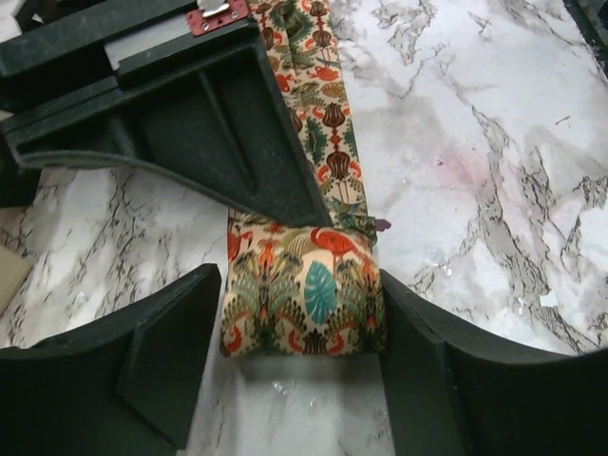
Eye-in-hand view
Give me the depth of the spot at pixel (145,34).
Measured from the camera, the spot at pixel (145,34) is 12.0 centimeters away.
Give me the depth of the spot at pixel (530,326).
Measured from the camera, the spot at pixel (530,326) is 14.8 centimeters away.
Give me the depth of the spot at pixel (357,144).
Measured from the camera, the spot at pixel (357,144) is 20.2 centimeters away.
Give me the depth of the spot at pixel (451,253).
Measured from the camera, the spot at pixel (451,253) is 16.6 centimeters away.
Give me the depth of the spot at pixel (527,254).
Measured from the camera, the spot at pixel (527,254) is 16.3 centimeters away.
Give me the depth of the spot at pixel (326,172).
Measured from the camera, the spot at pixel (326,172) is 17.7 centimeters away.
